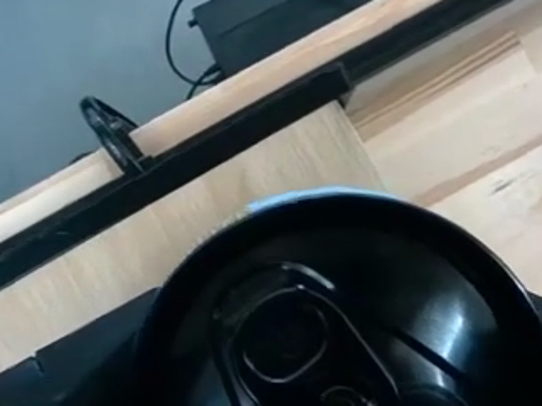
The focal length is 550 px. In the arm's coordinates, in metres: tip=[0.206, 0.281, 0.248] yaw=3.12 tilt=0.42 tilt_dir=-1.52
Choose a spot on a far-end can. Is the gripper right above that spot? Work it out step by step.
Far-end can: pixel (339, 352)
Going straight down, the gripper lands at: (338, 313)
Gap right in the image ≈ -0.001 m
Gap up in the image ≈ -0.004 m
Image right, in the arm's axes = (cos(yaw), sin(yaw)) = (cos(3.12), sin(3.12)) = (-1.000, 0.022)
Image up, in the arm's axes = (-sin(yaw), cos(yaw)) = (-0.022, -1.000)
Move = gap right × image right + gap up × image up = -0.001 × (-1.000, 0.022) + (-0.004) × (-0.022, -1.000) = (0.001, 0.004) m
Goal = tip + move = (0.206, 0.281) + (0.001, 0.004) = (0.207, 0.285) m
Distance to move = √(0.001² + 0.004²) = 0.004 m
Lined up (within 0.02 m)? 0.004 < 0.02, so yes
